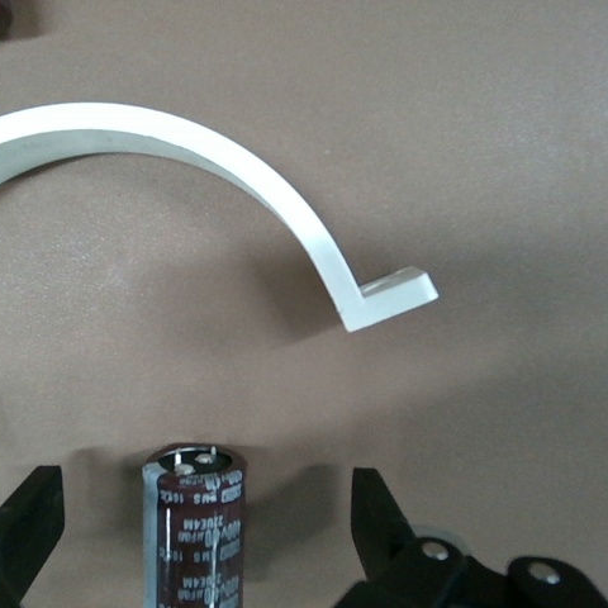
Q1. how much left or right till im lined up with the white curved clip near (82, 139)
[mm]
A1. Best guess: 33 mm to the left.

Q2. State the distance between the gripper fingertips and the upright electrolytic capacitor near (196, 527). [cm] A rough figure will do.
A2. It measures 3 cm.

